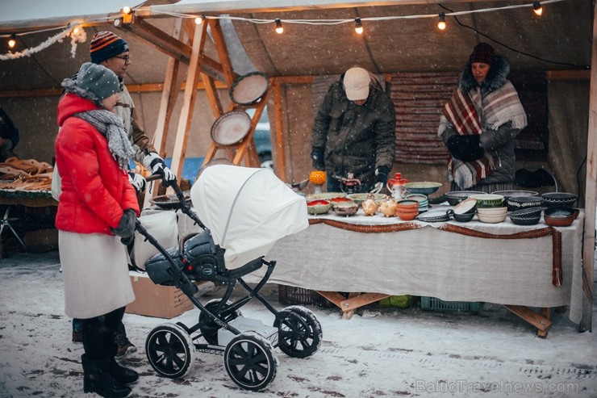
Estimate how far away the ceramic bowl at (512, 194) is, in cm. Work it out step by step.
Endpoints: (495, 194), (536, 191)
Actual size ≈ 33.5 cm
Size in the image = √((536 - 495)² + (194 - 191)²) = 41 px
Focal length ≈ 630 px
Distance = focal length · actual size / size in the image = 630 · 33.5 / 41 = 514.8 cm
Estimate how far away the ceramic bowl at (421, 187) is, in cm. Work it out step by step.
Endpoints: (404, 185), (440, 187)
Actual size ≈ 29.9 cm
Size in the image = √((440 - 404)² + (187 - 185)²) = 36 px
Distance = focal length · actual size / size in the image = 630 · 29.9 / 36 = 523.2 cm
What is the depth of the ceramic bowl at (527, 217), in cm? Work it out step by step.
Endpoints: (509, 217), (541, 213)
Actual size ≈ 23.7 cm
Size in the image = √((541 - 509)² + (217 - 213)²) = 32 px
Distance = focal length · actual size / size in the image = 630 · 23.7 / 32 = 466.6 cm
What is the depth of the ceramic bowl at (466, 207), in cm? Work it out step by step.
Endpoints: (454, 213), (476, 200)
Actual size ≈ 19.7 cm
Size in the image = √((476 - 454)² + (213 - 200)²) = 26 px
Distance = focal length · actual size / size in the image = 630 · 19.7 / 26 = 477.3 cm
